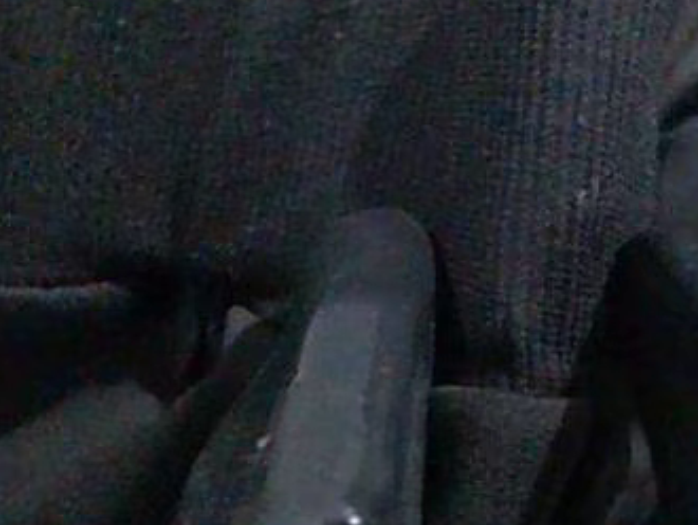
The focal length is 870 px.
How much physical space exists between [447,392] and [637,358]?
0.020 m

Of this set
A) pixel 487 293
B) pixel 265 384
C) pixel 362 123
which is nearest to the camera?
pixel 265 384

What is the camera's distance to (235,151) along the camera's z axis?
120mm

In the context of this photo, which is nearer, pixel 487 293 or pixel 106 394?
pixel 487 293

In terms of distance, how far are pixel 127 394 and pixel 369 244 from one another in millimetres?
59

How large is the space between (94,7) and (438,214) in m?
0.055

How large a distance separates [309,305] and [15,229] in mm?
62

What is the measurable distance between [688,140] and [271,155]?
0.064 metres

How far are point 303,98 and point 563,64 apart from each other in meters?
0.041

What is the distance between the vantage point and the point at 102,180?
0.122 meters

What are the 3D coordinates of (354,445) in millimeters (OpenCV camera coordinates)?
(1, 13, 61)

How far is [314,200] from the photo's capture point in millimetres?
116

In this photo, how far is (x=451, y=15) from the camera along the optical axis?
10.2cm

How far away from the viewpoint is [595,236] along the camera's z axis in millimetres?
88

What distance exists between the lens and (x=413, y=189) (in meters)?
0.103

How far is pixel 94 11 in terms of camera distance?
11.6cm

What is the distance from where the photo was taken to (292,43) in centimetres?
11.7

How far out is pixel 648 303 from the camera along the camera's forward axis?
0.083 meters

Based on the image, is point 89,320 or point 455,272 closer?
point 455,272

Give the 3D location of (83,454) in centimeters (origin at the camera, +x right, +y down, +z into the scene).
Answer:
(-3.7, 2.7, 13.1)

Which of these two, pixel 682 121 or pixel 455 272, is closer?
pixel 455 272

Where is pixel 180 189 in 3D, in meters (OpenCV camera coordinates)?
(-0.023, -0.010, 0.122)

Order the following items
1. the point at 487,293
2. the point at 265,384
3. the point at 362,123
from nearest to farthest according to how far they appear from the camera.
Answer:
the point at 265,384, the point at 487,293, the point at 362,123
